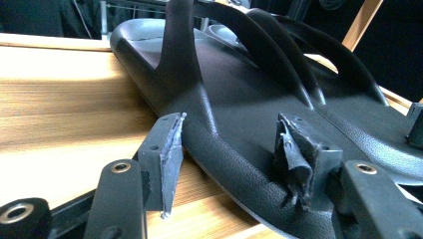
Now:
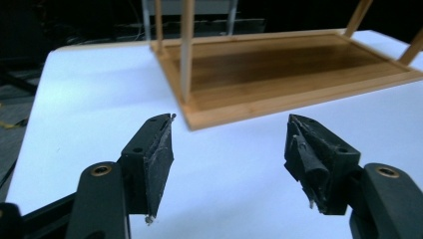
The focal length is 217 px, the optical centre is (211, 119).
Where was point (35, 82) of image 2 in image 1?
out of view
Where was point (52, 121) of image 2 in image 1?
out of view
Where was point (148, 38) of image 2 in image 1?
hidden
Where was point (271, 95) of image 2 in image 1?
out of view
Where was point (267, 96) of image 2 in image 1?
out of view
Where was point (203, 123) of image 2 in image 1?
out of view
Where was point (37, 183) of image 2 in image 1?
out of view
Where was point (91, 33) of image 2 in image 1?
hidden
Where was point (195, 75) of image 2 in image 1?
out of view
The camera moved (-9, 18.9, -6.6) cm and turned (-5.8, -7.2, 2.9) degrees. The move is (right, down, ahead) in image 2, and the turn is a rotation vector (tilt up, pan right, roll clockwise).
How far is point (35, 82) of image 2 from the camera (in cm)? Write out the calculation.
Same point in image 1: out of view, so can't triangulate
Estimated depth ≈ 124.5 cm
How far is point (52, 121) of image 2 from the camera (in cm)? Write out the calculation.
Same point in image 1: out of view, so can't triangulate
Estimated depth ≈ 23.2 cm
